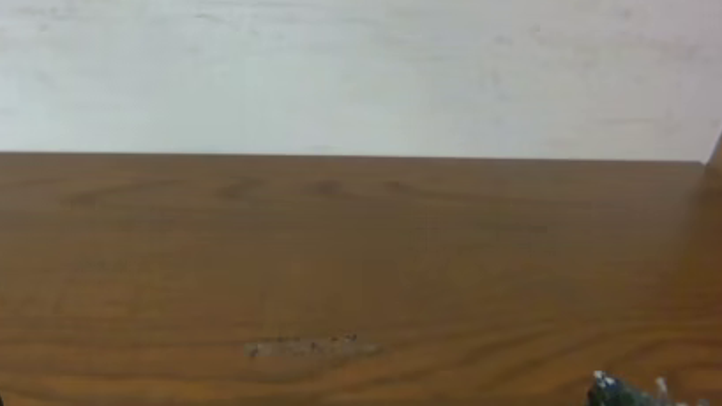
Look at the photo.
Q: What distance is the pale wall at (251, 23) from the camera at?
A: 21.2 inches
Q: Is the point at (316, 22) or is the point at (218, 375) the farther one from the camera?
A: the point at (316, 22)
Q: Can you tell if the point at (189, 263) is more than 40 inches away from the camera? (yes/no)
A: no
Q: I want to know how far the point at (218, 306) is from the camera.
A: 14.7 inches
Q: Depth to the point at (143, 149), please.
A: 22.4 inches
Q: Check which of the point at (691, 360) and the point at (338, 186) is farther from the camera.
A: the point at (338, 186)
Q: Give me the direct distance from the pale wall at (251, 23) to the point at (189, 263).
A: 9.8 inches
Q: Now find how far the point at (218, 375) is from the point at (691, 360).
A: 11.8 inches
